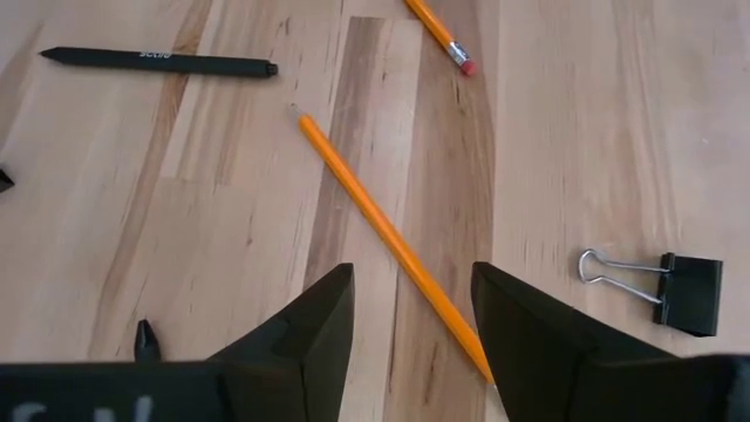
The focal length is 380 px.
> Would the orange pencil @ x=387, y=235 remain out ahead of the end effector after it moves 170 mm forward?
no
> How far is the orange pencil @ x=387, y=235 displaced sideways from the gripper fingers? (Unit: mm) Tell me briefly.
Maybe 8 mm left.
